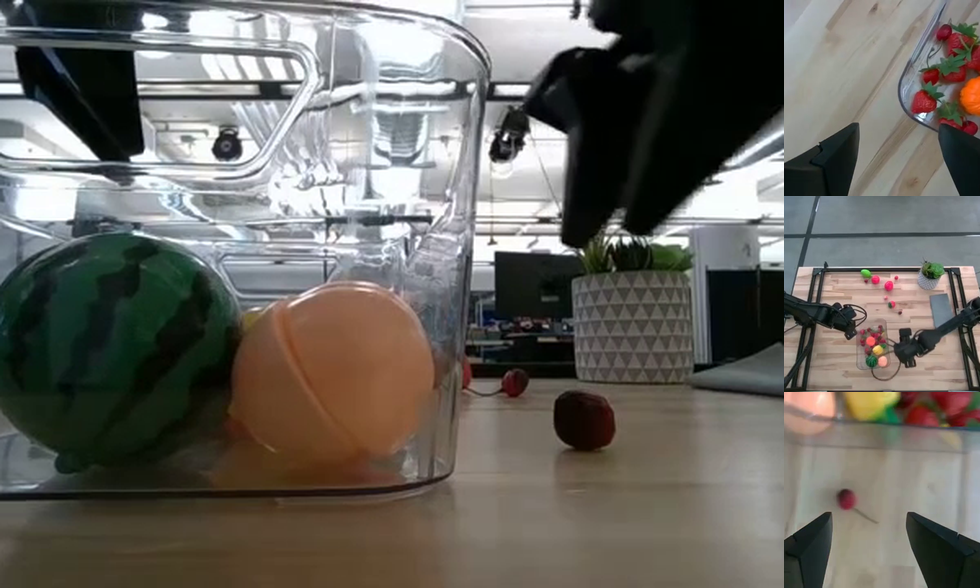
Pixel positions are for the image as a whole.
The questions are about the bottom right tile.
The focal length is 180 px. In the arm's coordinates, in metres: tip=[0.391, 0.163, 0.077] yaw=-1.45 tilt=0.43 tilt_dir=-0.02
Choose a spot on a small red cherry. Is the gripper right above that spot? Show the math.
Small red cherry: at (846, 499)
Going straight down, the gripper lands at: (862, 511)
Error right in the image ≈ -0.018 m
Error up in the image ≈ 0.013 m
Image right, in the arm's axes = (cos(yaw), sin(yaw)) = (cos(-1.45), sin(-1.45)) = (0.121, -0.993)
Image up, in the arm's axes = (-sin(yaw), cos(yaw)) = (0.993, 0.121)
Move = error right * image right + error up * image up = -0.018 * (0.121, -0.993) + 0.013 * (0.993, 0.121) = (0.011, 0.019) m
Goal = tip + move = (0.391, 0.163) + (0.011, 0.019) = (0.402, 0.182) m
Length of the move = sqrt(0.011^2 + 0.019^2) = 0.022 m
Lined up (within 0.02 m)? 0.022 >= 0.02, so no
